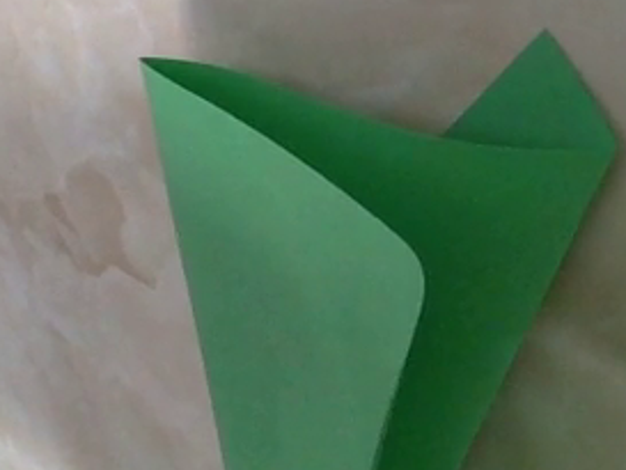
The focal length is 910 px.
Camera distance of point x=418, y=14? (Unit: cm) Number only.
10.9

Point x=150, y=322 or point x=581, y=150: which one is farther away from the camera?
point x=150, y=322

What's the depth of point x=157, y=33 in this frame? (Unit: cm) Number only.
15.5

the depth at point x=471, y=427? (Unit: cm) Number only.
12.7

